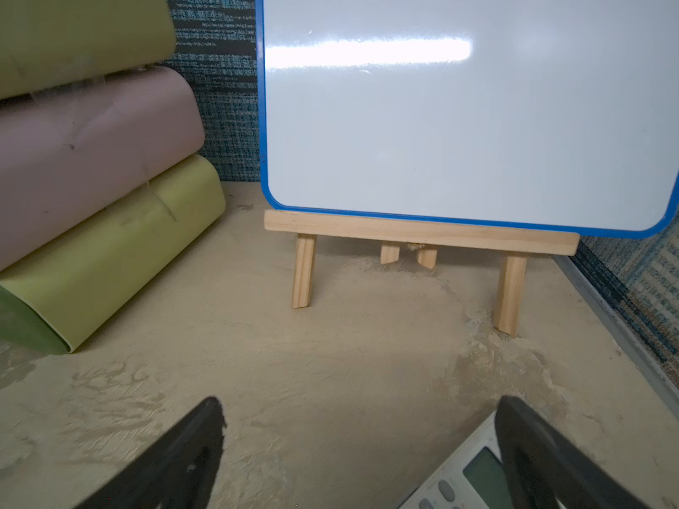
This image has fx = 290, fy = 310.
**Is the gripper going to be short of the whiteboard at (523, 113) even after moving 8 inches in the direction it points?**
no

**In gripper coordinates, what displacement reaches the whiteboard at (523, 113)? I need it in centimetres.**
Go 10.9 centimetres right, 8.0 centimetres up and 15.2 centimetres forward.

